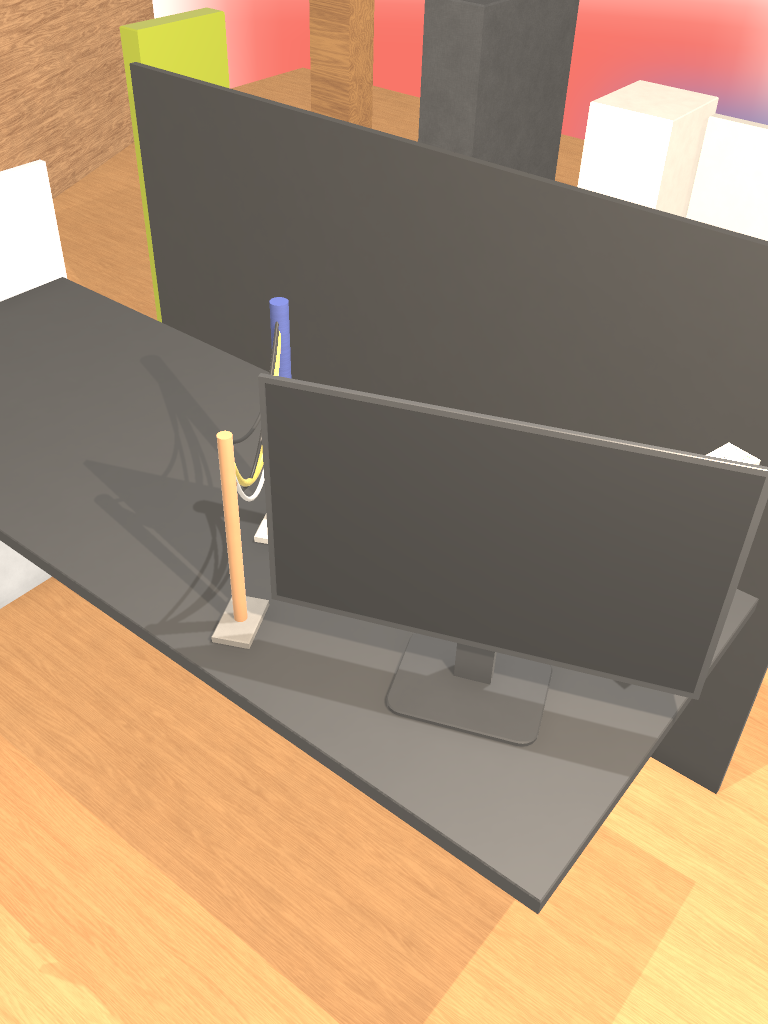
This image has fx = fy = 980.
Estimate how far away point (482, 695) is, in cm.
141.7
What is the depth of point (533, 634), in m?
1.334
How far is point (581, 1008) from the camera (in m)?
1.929
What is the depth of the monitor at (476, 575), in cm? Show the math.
Real span ≈ 61.2 cm
Edge pixels: (268, 537), (724, 621)
Span in the image = sqrt((724 - 268)^2 + (621 - 537)^2) = 464 px
Distance = focal length * real span / span in the image = 980 * 61.2 / 464 = 129.3 cm
